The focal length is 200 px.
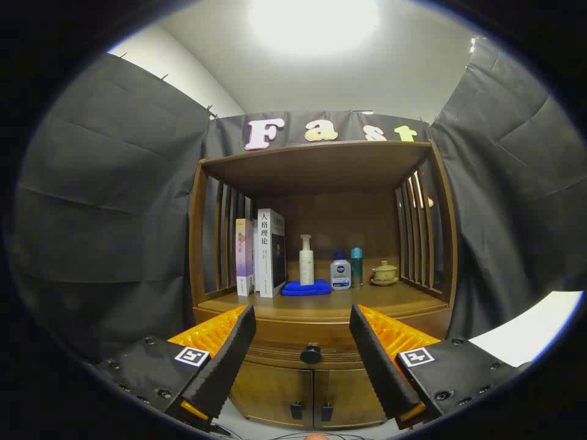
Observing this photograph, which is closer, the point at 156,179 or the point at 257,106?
the point at 156,179

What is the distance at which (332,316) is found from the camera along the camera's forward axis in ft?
1.091

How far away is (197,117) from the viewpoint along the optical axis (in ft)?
4.342

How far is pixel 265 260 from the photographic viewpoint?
50.1cm

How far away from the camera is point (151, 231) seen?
0.793 m

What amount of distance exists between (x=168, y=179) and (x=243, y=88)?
2.923m

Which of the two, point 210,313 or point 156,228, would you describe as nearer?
point 210,313

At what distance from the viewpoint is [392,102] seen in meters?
2.404

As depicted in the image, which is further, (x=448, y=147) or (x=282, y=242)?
(x=448, y=147)

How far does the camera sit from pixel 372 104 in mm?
2573

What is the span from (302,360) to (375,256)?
477mm

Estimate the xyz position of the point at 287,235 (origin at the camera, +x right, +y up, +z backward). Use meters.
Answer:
(-0.021, -0.064, -0.715)

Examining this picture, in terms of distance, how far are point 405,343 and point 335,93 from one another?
3.526 meters

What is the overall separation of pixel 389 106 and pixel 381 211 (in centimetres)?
306.6

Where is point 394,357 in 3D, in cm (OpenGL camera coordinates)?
(4.8, -7.7, -6.6)

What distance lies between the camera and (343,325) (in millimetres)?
298

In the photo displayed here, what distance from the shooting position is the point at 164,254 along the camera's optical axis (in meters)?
0.810
